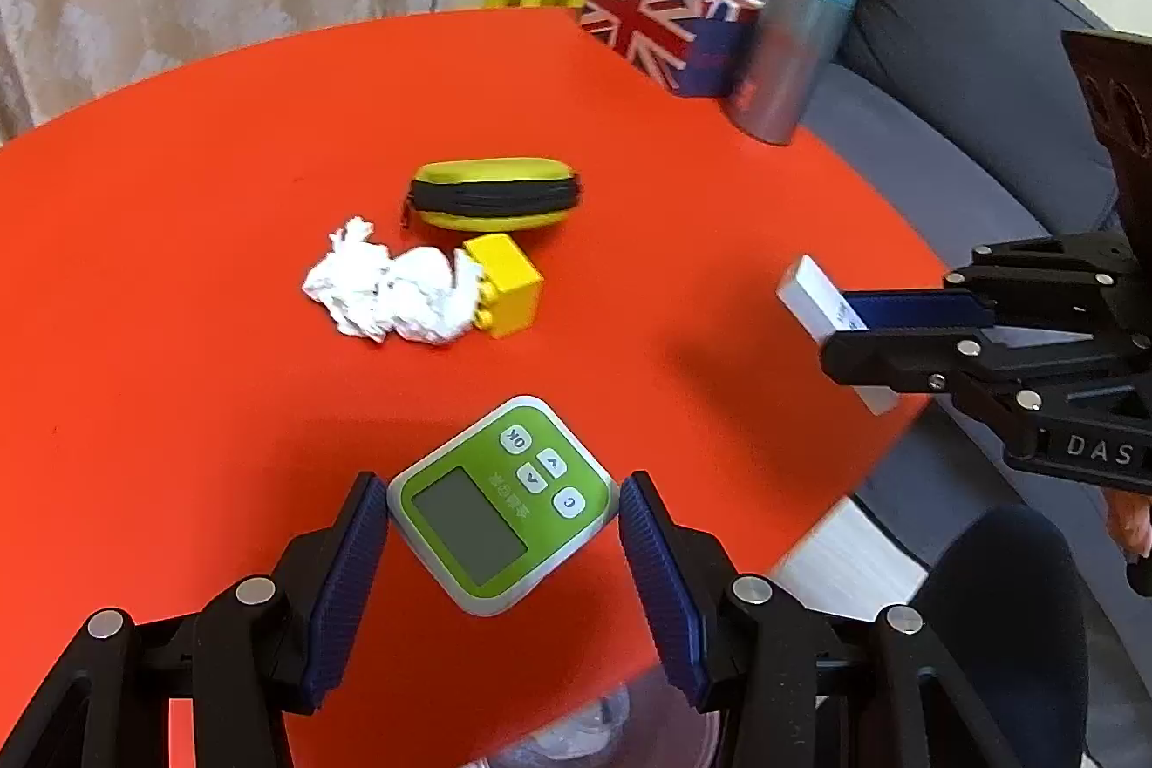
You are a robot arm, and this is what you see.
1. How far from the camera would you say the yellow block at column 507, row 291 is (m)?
That's 0.21 meters.
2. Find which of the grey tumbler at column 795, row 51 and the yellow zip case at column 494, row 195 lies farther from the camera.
My answer is the grey tumbler.
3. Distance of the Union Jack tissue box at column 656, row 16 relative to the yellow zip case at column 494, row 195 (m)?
Looks like 0.31 meters.
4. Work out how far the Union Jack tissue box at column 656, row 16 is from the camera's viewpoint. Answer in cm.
I'd say 38 centimeters.
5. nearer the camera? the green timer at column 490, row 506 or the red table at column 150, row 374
The green timer is closer to the camera.
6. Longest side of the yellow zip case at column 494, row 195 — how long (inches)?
3 inches, roughly.
